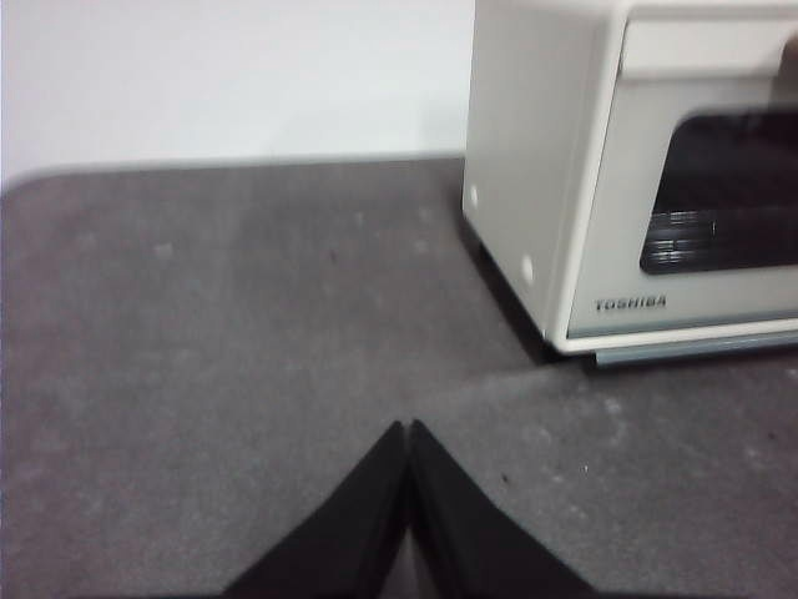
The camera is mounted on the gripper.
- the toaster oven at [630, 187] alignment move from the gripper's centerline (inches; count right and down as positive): [+4.1, -1.1]
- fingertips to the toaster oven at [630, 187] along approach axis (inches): 6.5
